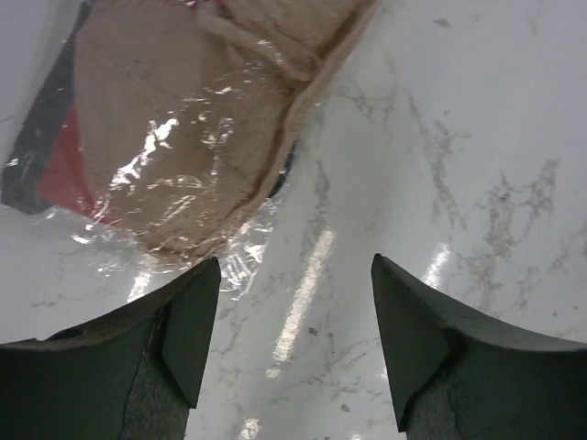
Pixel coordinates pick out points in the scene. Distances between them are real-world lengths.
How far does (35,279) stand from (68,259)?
25 millimetres

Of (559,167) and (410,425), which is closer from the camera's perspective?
(410,425)

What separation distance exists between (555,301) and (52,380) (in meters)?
0.398

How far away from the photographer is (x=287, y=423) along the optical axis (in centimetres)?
30.8

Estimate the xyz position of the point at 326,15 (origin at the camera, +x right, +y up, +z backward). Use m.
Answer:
(0.016, 0.119, -0.206)

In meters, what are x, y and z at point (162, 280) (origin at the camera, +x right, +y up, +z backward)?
(-0.098, -0.043, -0.259)

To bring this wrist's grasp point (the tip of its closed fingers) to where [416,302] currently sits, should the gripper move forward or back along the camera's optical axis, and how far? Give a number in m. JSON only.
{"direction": "back", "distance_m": 0.053}

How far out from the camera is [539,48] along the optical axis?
0.893 feet

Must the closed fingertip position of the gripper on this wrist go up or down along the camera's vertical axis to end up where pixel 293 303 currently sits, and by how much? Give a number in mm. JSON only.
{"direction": "down", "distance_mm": 46}

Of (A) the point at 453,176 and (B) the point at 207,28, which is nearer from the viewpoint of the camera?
(B) the point at 207,28

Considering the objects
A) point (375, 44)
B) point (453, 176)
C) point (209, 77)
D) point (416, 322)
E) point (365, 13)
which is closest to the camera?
point (416, 322)

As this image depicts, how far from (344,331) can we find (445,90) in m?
0.204

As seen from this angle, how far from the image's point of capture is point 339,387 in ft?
1.016

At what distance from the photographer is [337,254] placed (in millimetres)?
280

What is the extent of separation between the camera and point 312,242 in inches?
10.77

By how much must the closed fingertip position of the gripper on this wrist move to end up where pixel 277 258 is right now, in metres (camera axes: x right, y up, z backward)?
(-0.014, -0.009, -0.122)

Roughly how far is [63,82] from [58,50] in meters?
0.020

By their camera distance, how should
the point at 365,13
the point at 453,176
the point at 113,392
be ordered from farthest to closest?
the point at 453,176
the point at 365,13
the point at 113,392

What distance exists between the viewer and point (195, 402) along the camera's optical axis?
0.384 ft

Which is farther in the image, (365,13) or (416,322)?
(365,13)

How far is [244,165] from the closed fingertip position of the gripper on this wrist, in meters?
0.088

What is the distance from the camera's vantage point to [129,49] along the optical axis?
0.600 ft

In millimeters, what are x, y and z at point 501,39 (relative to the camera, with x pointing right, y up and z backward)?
(151, 135, -265)

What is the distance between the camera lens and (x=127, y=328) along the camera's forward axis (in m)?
0.079

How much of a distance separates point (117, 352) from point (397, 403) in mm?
87

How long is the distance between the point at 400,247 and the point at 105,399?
0.254 meters

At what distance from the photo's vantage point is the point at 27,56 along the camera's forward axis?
8.33 inches
